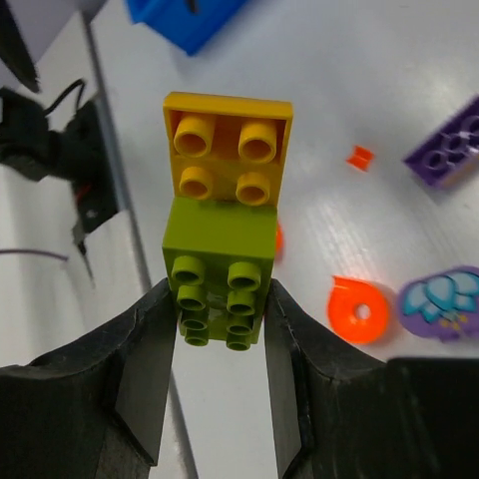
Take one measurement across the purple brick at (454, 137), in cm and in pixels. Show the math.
True size ≈ 3.3 cm
Opposite edges: (444, 124), (475, 161)
Size in the image = √((475 - 444)² + (161 - 124)²) = 48 px
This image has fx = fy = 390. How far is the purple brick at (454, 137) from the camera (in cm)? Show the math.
Depth = focal length · true size / size in the image = 390 · 3.3 / 48 = 26.8 cm
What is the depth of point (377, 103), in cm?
32.4
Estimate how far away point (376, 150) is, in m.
0.319
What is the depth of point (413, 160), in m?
0.280
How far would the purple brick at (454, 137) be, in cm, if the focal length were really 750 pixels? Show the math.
Depth = focal length · true size / size in the image = 750 · 3.3 / 48 = 51.6 cm
